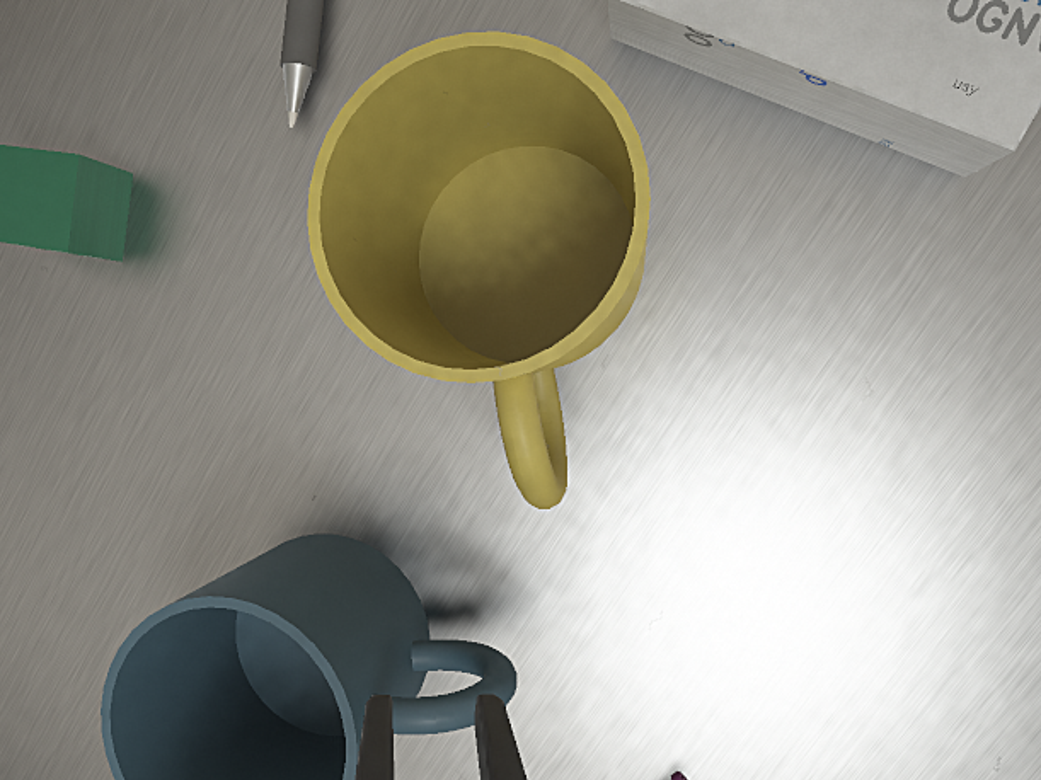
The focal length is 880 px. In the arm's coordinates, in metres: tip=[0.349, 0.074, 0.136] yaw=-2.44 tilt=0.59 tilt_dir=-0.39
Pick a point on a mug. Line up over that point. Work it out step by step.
Mug: at (484, 225)
Going straight down, the gripper lands at: (548, 505)
Offset right in the picture ~ -0.022 m
Offset up in the picture ~ 0.093 m
Picture right, in the arm's axes = (cos(yaw), sin(yaw)) = (cos(-2.44), sin(-2.44)) = (-0.764, -0.645)
Picture up, in the arm's axes = (-sin(yaw), cos(yaw)) = (0.645, -0.764)
Move = offset right * picture right + offset up * picture up = -0.022 * (-0.764, -0.645) + 0.093 * (0.645, -0.764) = (0.077, -0.057) m
Goal = tip + move = (0.349, 0.074) + (0.077, -0.057) = (0.426, 0.017) m
Length of the move = sqrt(0.077**2 + (-0.057)**2) = 0.096 m
Lined up to begin with (within 0.02 m)? 0.096 >= 0.02, so no
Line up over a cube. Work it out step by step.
Cube: at (58, 203)
Going straight down, the gripper lands at: (548, 505)
Offset right in the picture ~ -0.165 m
Offset up in the picture ~ 0.101 m
Picture right, in the arm's axes = (cos(yaw), sin(yaw)) = (cos(-2.44), sin(-2.44)) = (-0.764, -0.645)
Picture up, in the arm's axes = (-sin(yaw), cos(yaw)) = (0.645, -0.764)
Move = offset right * picture right + offset up * picture up = -0.165 * (-0.764, -0.645) + 0.101 * (0.645, -0.764) = (0.191, 0.029) m
Goal = tip + move = (0.349, 0.074) + (0.191, 0.029) = (0.540, 0.103) m
Length of the move = sqrt(0.191**2 + 0.029**2) = 0.193 m
Lined up to begin with (within 0.02 m)? 0.193 >= 0.02, so no
